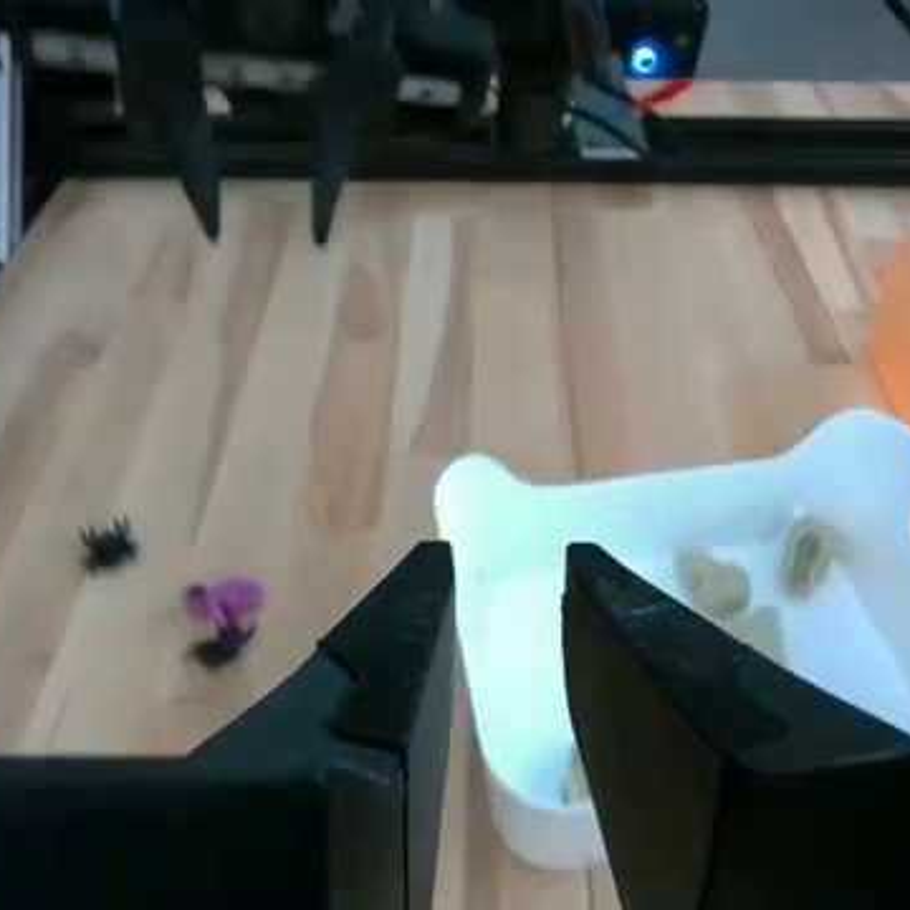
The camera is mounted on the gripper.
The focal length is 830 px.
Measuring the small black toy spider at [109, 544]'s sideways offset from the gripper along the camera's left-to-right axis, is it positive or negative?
Negative.
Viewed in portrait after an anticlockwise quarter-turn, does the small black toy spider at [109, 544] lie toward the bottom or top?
Bottom.
